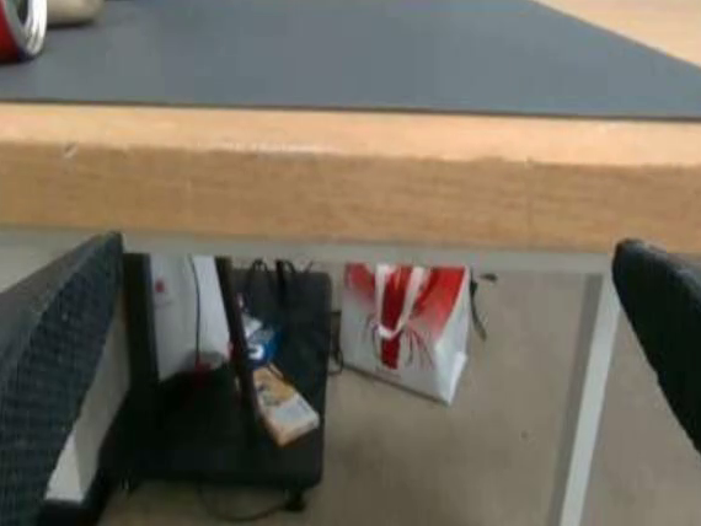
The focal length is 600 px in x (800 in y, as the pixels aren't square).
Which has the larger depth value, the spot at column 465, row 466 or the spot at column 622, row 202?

spot at column 465, row 466

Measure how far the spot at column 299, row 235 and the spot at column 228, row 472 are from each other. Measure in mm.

1007

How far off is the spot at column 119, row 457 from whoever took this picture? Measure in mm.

1119

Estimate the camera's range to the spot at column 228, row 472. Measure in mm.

1106

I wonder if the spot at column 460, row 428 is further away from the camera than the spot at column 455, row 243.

yes

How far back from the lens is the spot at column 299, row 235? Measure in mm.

167

